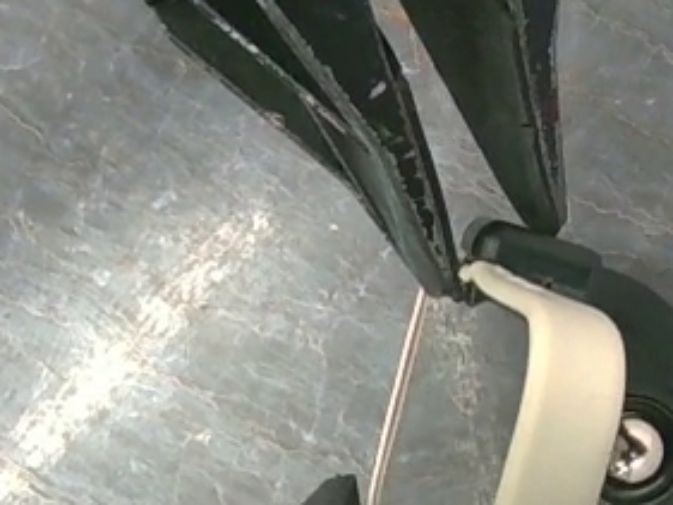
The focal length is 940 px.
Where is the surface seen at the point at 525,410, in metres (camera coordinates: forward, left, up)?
(0.102, -0.021, -0.018)

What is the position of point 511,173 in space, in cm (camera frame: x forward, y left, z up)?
(18.8, -3.5, 1.6)

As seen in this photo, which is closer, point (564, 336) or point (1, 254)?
point (564, 336)

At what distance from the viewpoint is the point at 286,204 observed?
0.380 m

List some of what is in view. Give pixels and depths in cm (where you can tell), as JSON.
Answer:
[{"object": "stand", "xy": [664, 357]}, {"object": "phone", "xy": [532, 489], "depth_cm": 10.0}]

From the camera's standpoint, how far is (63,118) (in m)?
0.396

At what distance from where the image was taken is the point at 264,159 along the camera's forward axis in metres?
0.383

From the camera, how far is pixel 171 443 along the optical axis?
373 millimetres

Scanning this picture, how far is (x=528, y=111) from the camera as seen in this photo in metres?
0.171

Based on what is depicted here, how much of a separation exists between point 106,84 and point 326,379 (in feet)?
0.477

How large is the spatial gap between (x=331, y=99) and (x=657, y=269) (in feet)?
0.786

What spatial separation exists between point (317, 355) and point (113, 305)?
8.3 centimetres

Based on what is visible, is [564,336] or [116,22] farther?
[116,22]

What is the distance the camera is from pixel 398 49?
383 mm

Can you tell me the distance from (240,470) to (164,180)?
0.387 ft

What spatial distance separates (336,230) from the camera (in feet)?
1.232

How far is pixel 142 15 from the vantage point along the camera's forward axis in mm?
397
